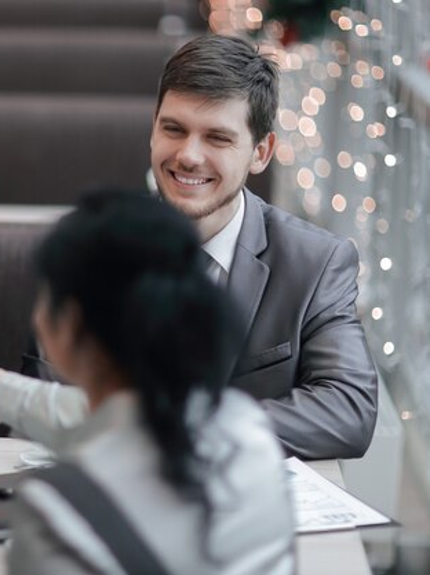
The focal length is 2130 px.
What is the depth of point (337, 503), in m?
3.032
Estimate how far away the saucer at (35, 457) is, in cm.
334.7
